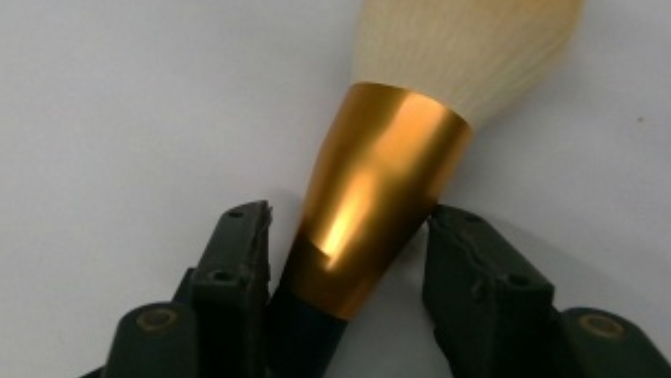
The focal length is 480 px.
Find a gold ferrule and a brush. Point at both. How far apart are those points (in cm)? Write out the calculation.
Gold ferrule: pixel (397, 141), depth: about 8.1 cm
Brush: pixel (474, 1), depth: about 7.8 cm
Offset across the image: about 2.6 cm
Depth offset = 8.1 - 7.8 = 0.3 cm
Total distance = sqrt(offset across the image^2 + depth offset^2) = sqrt(2.6^2 + 0.3^2) = 2.6 cm
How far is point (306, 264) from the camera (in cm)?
8.5
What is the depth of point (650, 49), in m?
0.114
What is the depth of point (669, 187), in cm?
10.7
